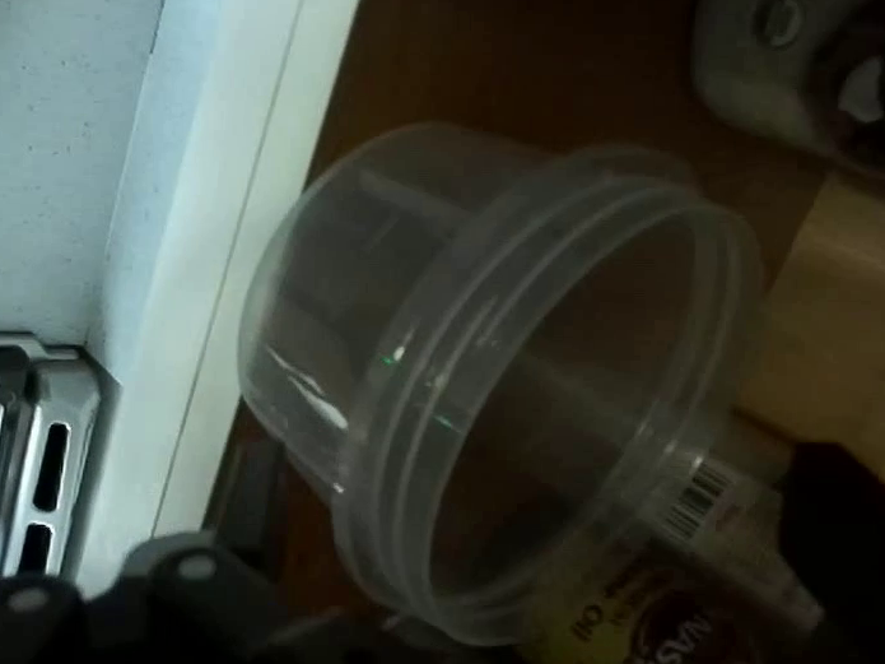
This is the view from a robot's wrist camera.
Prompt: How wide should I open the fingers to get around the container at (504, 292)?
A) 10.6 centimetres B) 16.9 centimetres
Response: A)

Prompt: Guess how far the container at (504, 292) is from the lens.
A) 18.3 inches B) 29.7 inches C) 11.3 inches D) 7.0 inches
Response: D)

